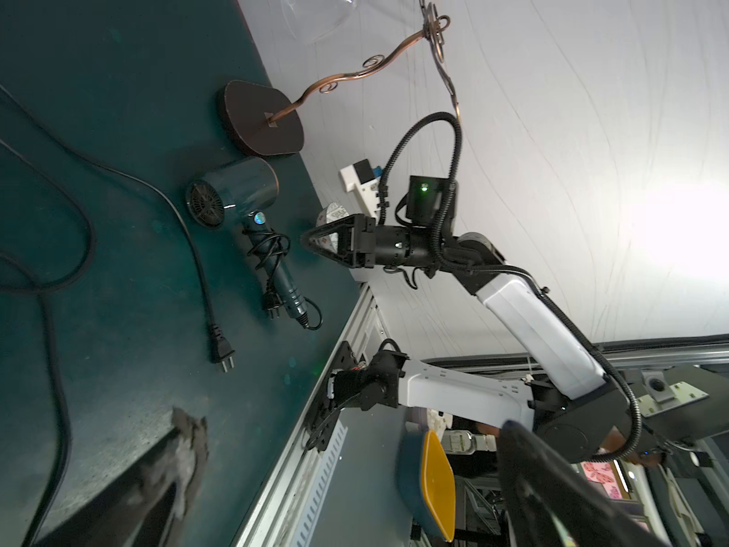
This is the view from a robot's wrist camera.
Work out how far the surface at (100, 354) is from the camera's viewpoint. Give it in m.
That's 0.275 m.

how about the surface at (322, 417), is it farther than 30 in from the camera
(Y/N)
N

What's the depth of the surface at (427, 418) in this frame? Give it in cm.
Close to 87.5 cm.

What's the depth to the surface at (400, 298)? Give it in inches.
About 33.1 in from the camera.

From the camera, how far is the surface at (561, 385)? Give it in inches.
It's roughly 17.4 in from the lens.

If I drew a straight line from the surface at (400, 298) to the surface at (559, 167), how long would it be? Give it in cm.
44.4 cm or so.

